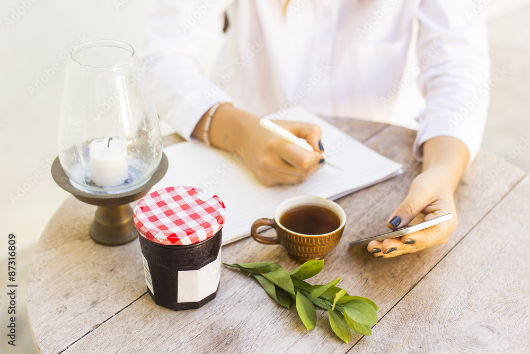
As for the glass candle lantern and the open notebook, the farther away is the open notebook.
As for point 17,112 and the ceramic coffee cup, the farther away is point 17,112.
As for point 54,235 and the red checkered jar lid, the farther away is point 54,235.
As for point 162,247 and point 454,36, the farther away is point 454,36.
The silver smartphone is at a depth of 54 cm.
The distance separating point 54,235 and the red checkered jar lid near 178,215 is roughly 18 cm.
